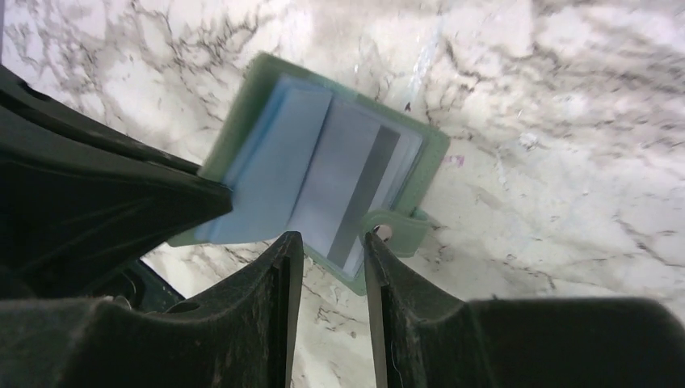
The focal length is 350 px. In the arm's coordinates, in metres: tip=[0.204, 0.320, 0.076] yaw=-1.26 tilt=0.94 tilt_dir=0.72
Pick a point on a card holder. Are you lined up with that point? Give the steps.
Card holder: pixel (358, 153)
Spot straight below the gripper: (385, 225)
Offset right in the picture ≈ -0.012 m
Offset up in the picture ≈ 0.040 m
Picture right, in the arm's axes = (cos(yaw), sin(yaw)) = (cos(-1.26), sin(-1.26)) = (0.306, -0.952)
Picture up, in the arm's axes = (-sin(yaw), cos(yaw)) = (0.952, 0.306)
Move = offset right * picture right + offset up * picture up = -0.012 * (0.306, -0.952) + 0.040 * (0.952, 0.306) = (0.034, 0.024) m
Goal = tip + move = (0.204, 0.320) + (0.034, 0.024) = (0.238, 0.344) m
Distance to move = sqrt(0.034^2 + 0.024^2) = 0.042 m
Lined up (within 0.02 m)? 0.042 >= 0.02, so no
